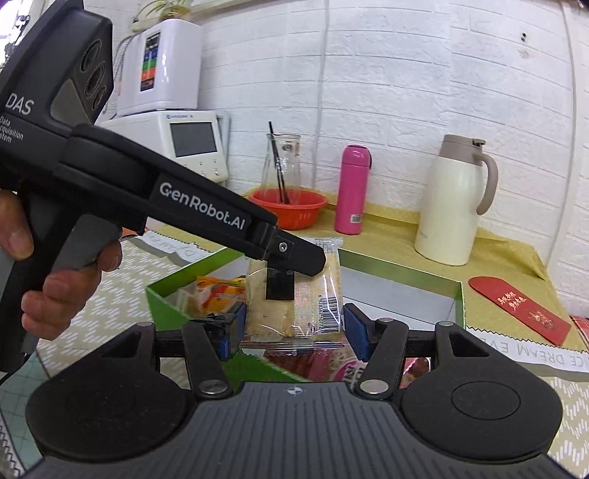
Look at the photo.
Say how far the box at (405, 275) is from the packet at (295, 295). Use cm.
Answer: 22.2 centimeters.
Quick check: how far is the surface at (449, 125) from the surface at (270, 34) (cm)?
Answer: 55.5 centimeters.
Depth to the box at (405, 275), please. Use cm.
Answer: 31.4 centimeters.
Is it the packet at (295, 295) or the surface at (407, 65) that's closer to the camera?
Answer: The packet at (295, 295).
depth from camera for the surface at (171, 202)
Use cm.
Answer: 7.8 centimeters.
